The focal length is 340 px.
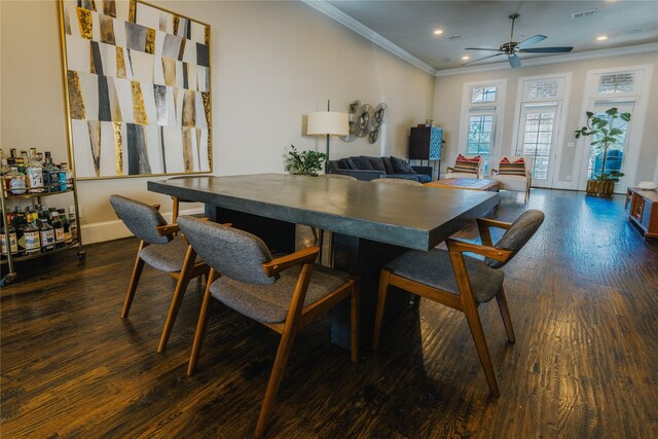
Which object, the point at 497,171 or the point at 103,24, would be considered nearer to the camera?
the point at 103,24

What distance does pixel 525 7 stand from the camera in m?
5.07

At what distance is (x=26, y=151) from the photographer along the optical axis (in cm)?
256

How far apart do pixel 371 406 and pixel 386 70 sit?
6971 mm

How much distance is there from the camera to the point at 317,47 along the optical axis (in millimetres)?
5152

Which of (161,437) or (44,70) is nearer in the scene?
(161,437)

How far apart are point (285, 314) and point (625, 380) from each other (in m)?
1.43

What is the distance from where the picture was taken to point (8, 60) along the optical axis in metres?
2.44

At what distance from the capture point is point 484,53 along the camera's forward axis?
746 centimetres

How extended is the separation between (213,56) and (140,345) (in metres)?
3.29

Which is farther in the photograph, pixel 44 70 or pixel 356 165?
pixel 356 165

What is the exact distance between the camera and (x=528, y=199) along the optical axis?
21.0ft

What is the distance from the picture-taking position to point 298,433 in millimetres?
1107

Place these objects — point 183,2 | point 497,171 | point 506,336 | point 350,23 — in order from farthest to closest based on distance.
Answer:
point 497,171, point 350,23, point 183,2, point 506,336

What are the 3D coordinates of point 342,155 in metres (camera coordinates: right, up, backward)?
(0.25, 1.16, -6.16)

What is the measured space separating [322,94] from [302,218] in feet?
15.2

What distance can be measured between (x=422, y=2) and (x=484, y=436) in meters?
5.47

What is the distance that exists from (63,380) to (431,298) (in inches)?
58.8

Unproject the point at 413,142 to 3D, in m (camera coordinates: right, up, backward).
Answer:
(2.05, 1.86, -8.20)

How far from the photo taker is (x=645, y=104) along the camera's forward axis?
6.95 meters

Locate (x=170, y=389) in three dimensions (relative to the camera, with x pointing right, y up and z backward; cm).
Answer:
(-60, -64, -129)

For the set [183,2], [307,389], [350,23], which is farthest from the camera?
[350,23]

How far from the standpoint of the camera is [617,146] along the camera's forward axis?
736 cm
